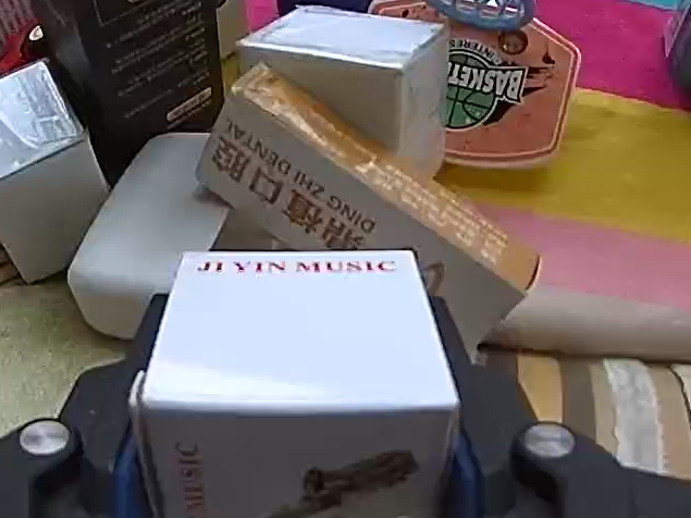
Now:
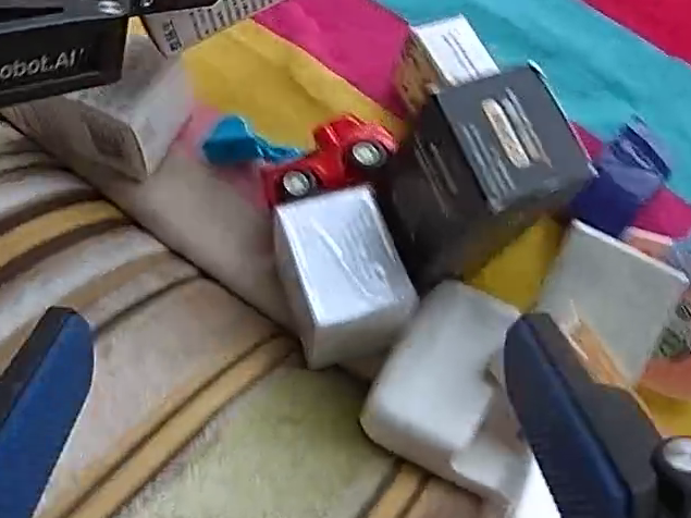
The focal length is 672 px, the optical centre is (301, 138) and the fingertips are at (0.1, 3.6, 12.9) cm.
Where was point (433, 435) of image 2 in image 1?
[142, 283]
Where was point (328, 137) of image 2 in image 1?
[13, 42]
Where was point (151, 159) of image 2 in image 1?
out of view
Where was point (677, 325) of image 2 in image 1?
[470, 77]
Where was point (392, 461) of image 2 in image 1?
[123, 348]
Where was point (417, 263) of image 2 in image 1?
[94, 113]
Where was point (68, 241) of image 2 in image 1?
out of view
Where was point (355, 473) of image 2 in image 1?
[76, 374]
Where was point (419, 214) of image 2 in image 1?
[71, 55]
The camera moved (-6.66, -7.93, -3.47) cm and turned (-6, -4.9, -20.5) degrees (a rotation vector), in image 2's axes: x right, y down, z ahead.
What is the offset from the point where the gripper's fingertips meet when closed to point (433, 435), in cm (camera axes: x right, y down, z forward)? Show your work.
Same point in image 1: (142, 283)
Lens distortion: too large to triangulate
Estimated depth ≈ 18.1 cm
Right of the camera ≈ 3.9 cm
Down from the camera ≈ 8.8 cm
From the fingertips = (right, down, depth) - fingertips = (3.9, 8.8, 18.1) - (0.1, 3.6, 12.9) = (3.8, 5.2, 5.2) cm
Is that point where the fingertips would close? no
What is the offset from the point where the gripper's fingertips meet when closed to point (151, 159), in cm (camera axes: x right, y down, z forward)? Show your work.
Same point in image 1: out of view, so can't triangulate
Estimated depth ≈ 25.1 cm
Right of the camera = (x - centre x) × depth / focal length = (151 - 301) × 25.1 / 672 = -5.6 cm
Down from the camera = (y - centre y) × depth / focal length = (159 - 138) × 25.1 / 672 = 0.8 cm
From the fingertips = (right, down, depth) - fingertips = (-5.6, 0.8, 25.1) - (0.1, 3.6, 12.9) = (-5.7, -2.8, 12.2) cm
Is that point where the fingertips would close? no
